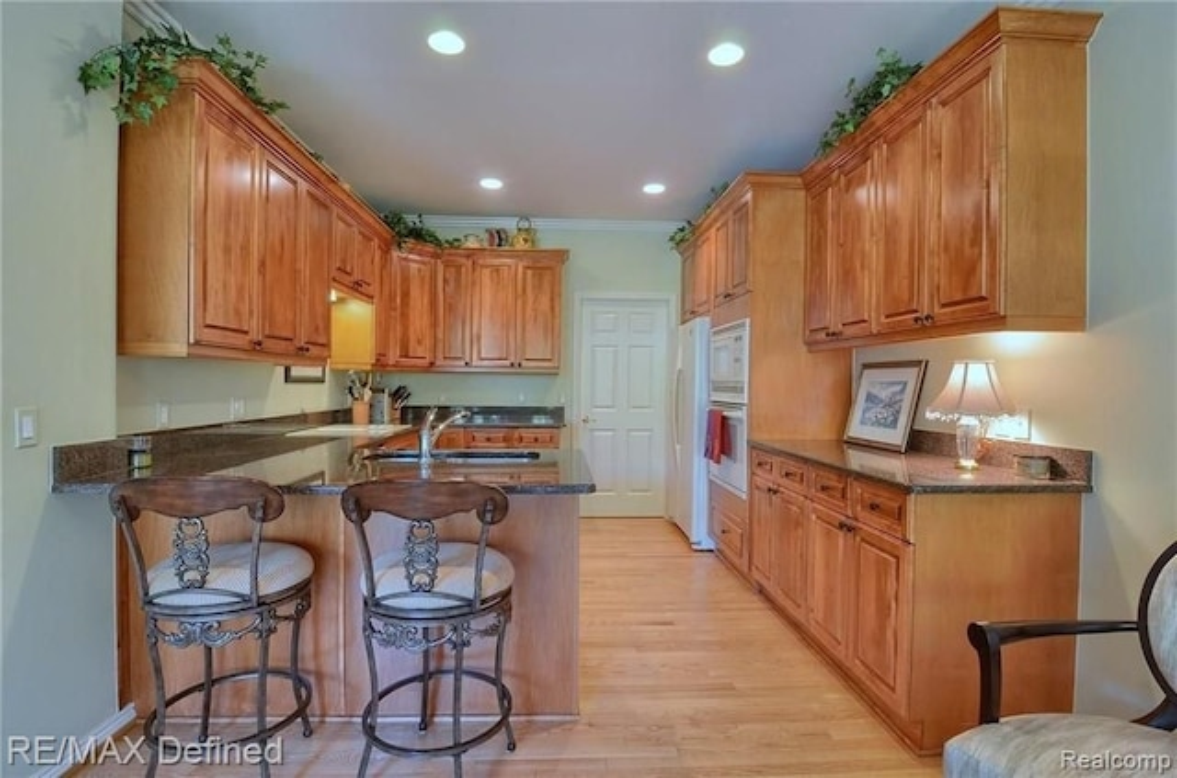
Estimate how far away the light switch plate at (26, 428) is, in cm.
177.1
